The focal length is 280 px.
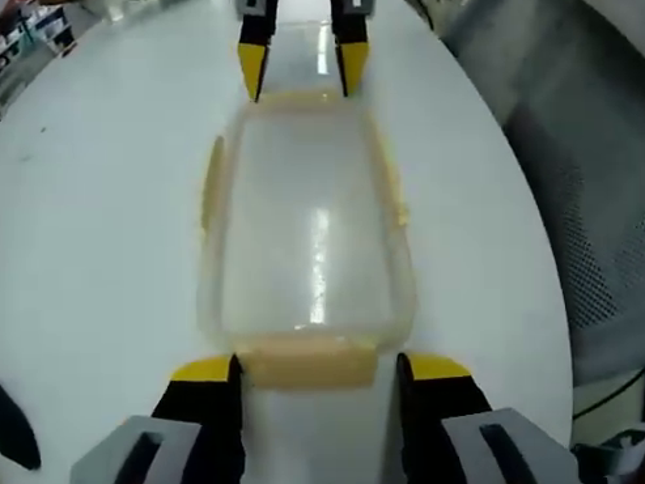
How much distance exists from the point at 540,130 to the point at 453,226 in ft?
0.539

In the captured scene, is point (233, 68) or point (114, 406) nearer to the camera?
point (114, 406)

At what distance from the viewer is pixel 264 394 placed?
0.119m

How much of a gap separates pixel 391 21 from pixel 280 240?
380 millimetres

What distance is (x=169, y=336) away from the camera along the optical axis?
0.130m

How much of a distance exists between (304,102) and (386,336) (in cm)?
18.5

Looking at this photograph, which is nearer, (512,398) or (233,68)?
(512,398)

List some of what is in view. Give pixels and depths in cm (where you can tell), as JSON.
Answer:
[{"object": "white table", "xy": [90, 200], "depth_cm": 16.9}, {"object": "grey mesh chair", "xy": [602, 161]}]

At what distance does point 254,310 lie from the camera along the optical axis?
0.138 m

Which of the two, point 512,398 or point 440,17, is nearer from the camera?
point 512,398

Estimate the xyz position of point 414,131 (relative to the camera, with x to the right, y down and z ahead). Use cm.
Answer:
(7.1, -8.4, 19.4)

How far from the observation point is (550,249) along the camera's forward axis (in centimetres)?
15.0

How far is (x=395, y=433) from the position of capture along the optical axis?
110 millimetres

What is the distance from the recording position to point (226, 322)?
0.135m

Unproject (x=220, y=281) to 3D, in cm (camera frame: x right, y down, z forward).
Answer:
(-5.6, 2.2, 14.4)

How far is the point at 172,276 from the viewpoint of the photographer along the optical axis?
5.69 inches

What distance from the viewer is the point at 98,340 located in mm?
124

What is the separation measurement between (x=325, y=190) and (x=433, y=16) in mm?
382
